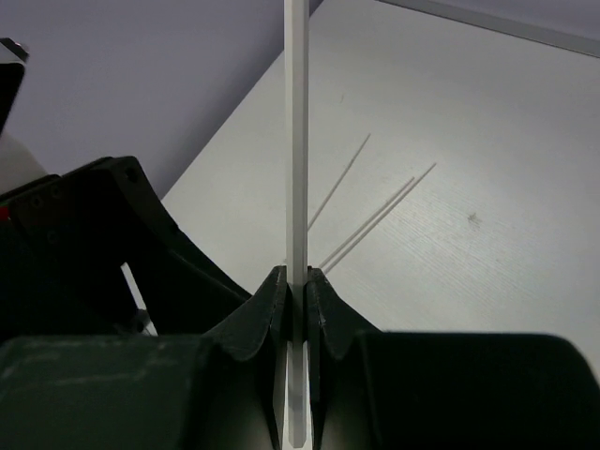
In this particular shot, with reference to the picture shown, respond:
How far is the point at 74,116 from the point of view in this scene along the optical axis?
0.577 meters

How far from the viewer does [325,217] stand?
54.5cm

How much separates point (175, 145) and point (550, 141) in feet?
2.021

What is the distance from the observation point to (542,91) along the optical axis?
1.553 ft

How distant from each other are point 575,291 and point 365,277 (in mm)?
228

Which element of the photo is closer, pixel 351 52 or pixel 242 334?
pixel 242 334

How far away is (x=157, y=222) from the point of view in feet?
0.573

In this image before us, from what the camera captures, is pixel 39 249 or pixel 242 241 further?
pixel 242 241

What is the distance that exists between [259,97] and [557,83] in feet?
1.541

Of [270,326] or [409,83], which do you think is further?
[409,83]

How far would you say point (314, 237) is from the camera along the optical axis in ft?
1.778

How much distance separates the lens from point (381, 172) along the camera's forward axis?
0.533 m

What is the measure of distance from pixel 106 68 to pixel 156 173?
0.213 meters

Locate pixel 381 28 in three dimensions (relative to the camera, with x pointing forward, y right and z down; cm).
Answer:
(63.0, 14.5, -33.5)

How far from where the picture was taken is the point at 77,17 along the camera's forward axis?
20.13 inches

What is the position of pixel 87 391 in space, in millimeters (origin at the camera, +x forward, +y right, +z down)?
(31, -18, 14)

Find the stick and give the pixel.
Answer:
(296, 141)

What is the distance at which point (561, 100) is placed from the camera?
0.459 metres
